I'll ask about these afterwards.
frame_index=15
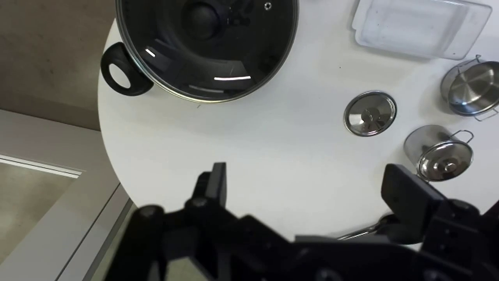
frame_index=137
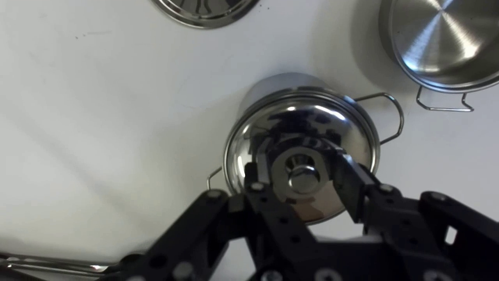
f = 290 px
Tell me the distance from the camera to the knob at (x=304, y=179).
17.0 centimeters
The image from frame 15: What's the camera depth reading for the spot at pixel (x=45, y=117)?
147.7 centimeters
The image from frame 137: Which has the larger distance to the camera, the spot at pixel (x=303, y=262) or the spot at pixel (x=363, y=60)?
the spot at pixel (x=363, y=60)
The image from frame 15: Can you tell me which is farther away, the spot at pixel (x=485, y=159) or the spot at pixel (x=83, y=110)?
the spot at pixel (x=83, y=110)
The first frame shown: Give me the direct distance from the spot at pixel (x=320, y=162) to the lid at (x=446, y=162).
23.5 centimeters
